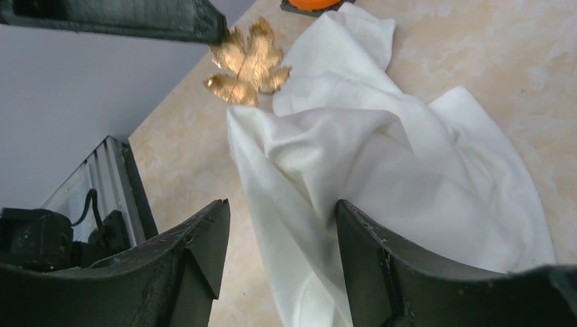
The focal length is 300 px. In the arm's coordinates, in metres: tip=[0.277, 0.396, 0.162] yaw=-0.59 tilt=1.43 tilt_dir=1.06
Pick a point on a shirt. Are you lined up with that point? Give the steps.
Shirt: at (408, 171)
Where the gripper would land if it went straight down: (280, 206)
Offset right in the picture: about 0.061 m
Offset up in the picture: about 0.025 m
Picture right, in the arm's axes = (cos(yaw), sin(yaw)) = (cos(-0.59), sin(-0.59)) = (0.831, -0.556)
Picture up, in the arm's axes = (-sin(yaw), cos(yaw)) = (0.556, 0.831)
Move = offset right * picture right + offset up * picture up = 0.061 * (0.831, -0.556) + 0.025 * (0.556, 0.831) = (0.065, -0.013) m
New position = tip + move = (0.277, 0.396) + (0.065, -0.013) = (0.342, 0.383) m
Distance to move = sqrt(0.065^2 + (-0.013)^2) = 0.066 m
Lined up (within 0.02 m)? 0.066 >= 0.02, so no
